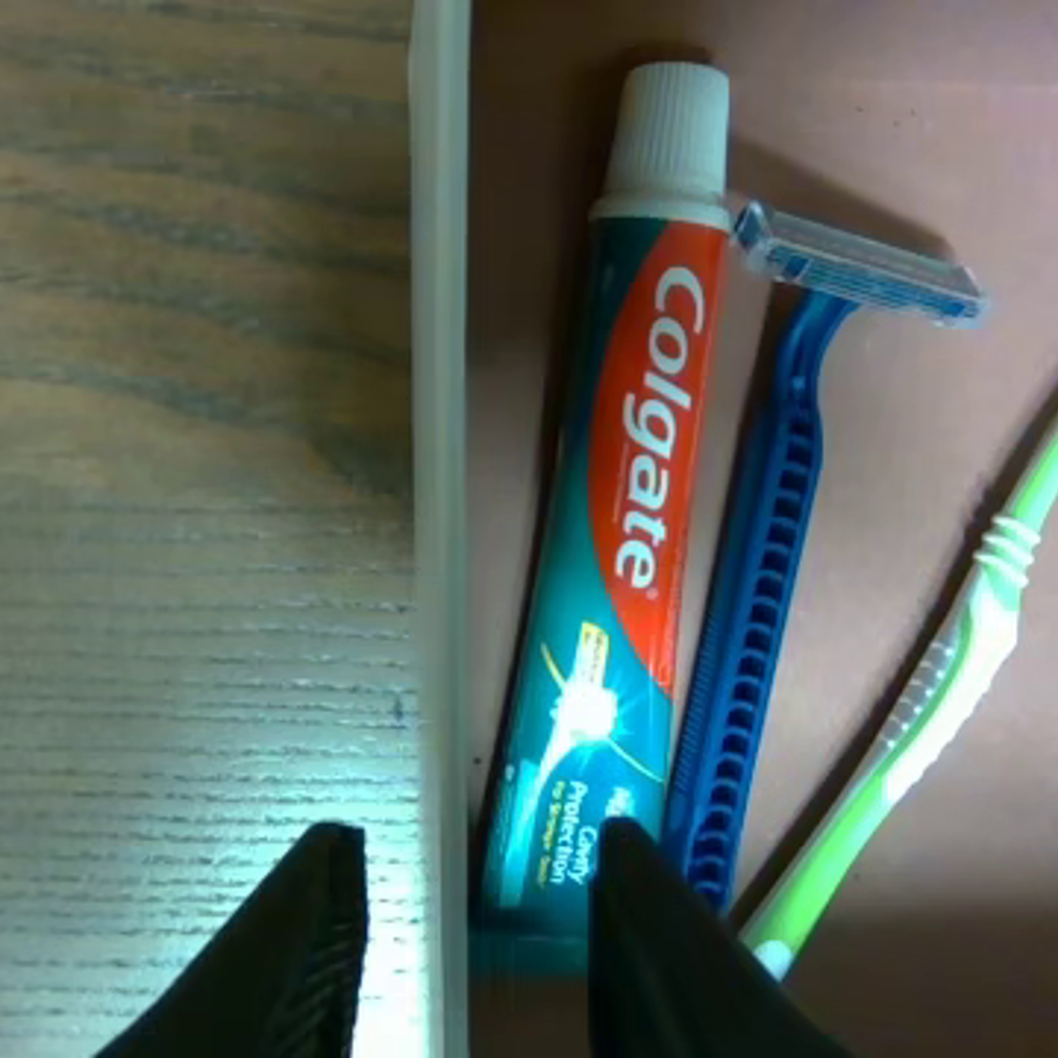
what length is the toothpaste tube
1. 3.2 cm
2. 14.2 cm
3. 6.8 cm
2
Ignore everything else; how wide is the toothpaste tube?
2.1 cm
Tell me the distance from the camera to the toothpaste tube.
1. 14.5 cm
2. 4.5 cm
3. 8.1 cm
1
